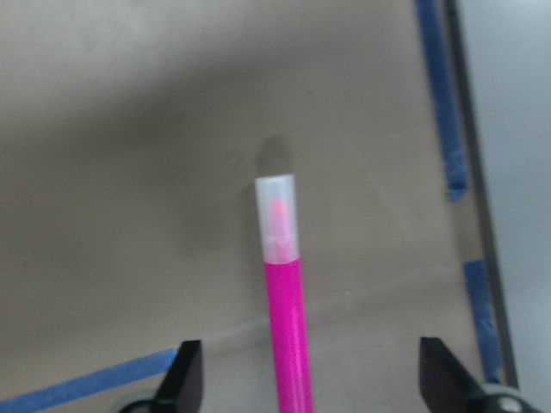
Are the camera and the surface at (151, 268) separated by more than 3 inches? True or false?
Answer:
True.
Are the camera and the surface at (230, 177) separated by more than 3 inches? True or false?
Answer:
True.
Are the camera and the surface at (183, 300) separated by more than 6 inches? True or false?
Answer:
True.
